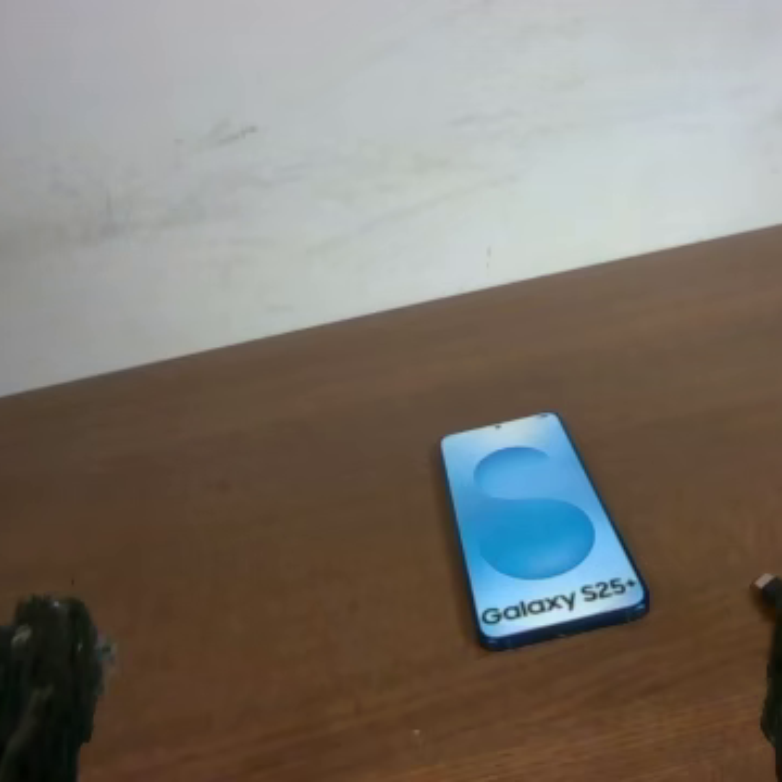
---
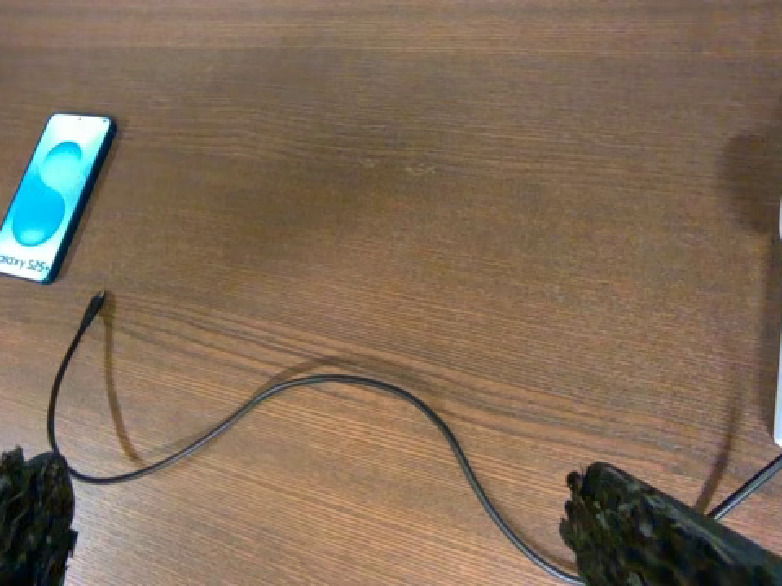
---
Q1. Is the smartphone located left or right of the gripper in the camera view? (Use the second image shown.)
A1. Left.

